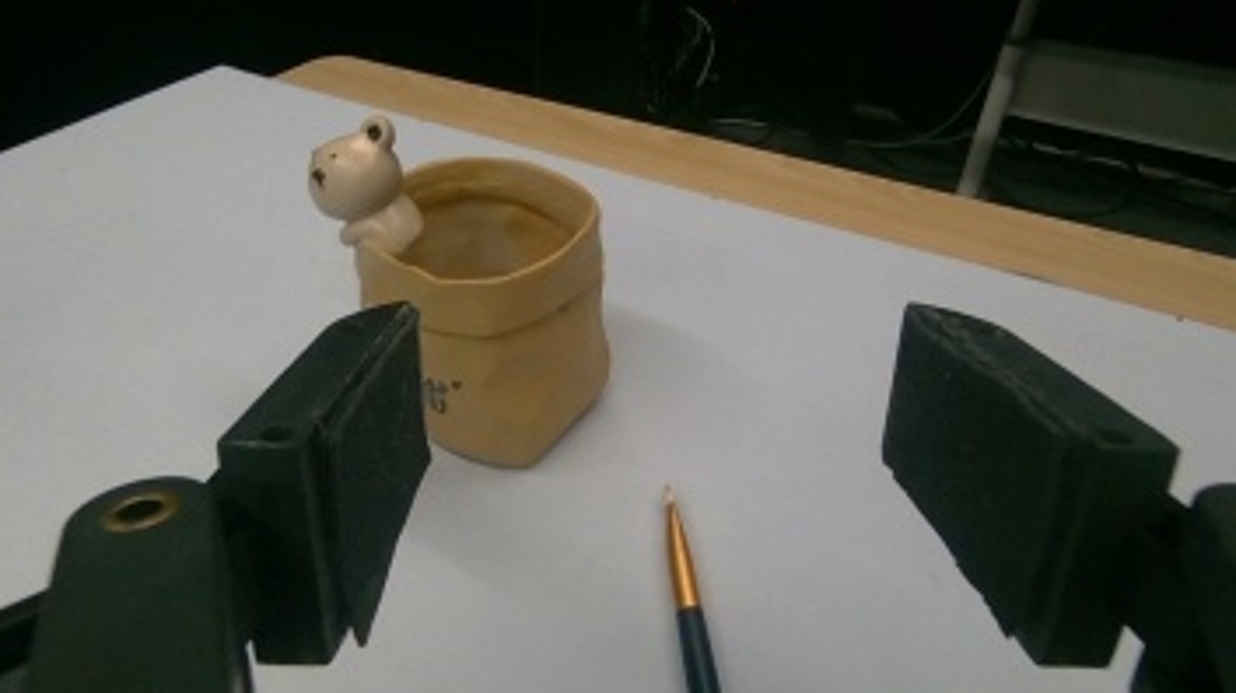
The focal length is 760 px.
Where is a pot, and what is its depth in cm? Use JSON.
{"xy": [495, 316], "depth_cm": 21.0}
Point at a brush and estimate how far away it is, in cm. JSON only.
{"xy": [695, 617], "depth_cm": 20.3}
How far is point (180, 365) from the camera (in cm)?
30.3
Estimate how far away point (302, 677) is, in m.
0.20
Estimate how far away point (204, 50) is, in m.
0.92
